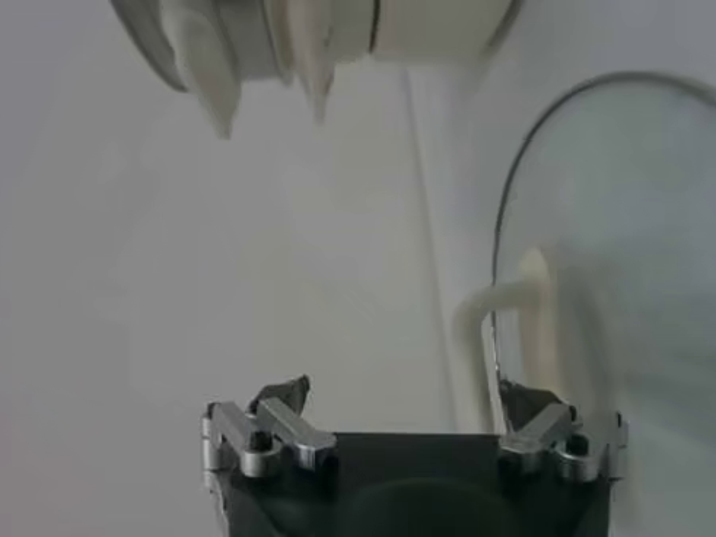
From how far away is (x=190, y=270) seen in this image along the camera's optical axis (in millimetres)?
566

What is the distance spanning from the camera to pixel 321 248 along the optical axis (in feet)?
1.924

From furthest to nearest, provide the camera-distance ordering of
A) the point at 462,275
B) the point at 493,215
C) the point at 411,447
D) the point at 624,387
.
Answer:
the point at 462,275 → the point at 493,215 → the point at 624,387 → the point at 411,447

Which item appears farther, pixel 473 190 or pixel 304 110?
pixel 304 110

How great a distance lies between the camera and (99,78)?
598 millimetres

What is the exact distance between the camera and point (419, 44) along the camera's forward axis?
300mm

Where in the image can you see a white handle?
(541,324)

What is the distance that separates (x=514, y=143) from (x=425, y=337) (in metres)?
0.297

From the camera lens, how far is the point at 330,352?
0.566 m

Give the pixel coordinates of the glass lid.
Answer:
(677,277)

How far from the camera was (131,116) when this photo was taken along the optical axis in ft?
1.943

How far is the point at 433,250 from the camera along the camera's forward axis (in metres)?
0.600

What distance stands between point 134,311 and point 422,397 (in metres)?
0.344

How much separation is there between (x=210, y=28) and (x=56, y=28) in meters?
0.515

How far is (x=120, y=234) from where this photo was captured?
56.7 centimetres

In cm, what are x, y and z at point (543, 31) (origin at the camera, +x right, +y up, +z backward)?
(11.2, 14.2, -28.4)

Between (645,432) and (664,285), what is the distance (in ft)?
0.253

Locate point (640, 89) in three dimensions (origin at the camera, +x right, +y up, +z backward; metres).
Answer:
(0.125, 0.079, -0.205)

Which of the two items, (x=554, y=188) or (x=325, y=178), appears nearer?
(x=554, y=188)
